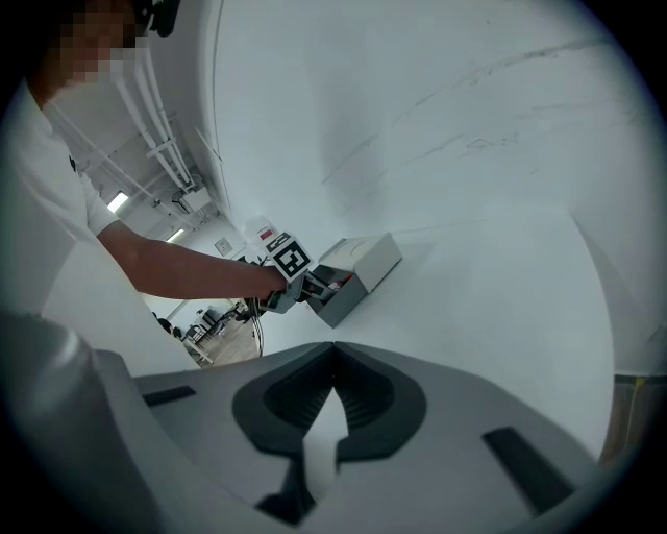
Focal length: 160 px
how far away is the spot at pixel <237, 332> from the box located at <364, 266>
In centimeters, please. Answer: Straight line: 359.7 cm.
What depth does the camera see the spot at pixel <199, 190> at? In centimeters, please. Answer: 237.7 cm or so.
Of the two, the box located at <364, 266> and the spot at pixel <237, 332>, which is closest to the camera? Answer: Going with the box located at <364, 266>.
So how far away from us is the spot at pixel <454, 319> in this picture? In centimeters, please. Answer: About 18.9 cm from the camera.
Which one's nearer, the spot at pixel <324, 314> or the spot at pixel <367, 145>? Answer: the spot at pixel <324, 314>
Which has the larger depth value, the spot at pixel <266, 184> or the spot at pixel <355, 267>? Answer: The spot at pixel <266, 184> is further away.
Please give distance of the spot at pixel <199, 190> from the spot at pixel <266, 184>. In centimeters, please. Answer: They're about 272.1 cm apart.
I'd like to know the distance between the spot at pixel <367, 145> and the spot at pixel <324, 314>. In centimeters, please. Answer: Straight line: 46.3 cm.
